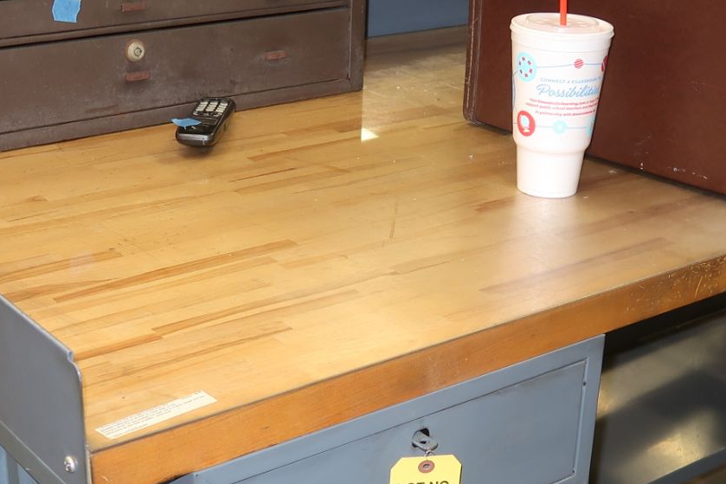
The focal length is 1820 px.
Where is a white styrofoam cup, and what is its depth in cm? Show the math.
Pixel: (555, 96)
Endpoints: (546, 195), (568, 16)
Size in the image = √((568 - 546)² + (195 - 16)²) = 180 px
Physical size ≈ 19.3 cm
Depth = focal length · physical size / size in the image = 1820 · 19.3 / 180 = 195.1 cm
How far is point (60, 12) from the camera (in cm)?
204.4
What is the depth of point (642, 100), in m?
2.07
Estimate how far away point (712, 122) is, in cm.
201.8
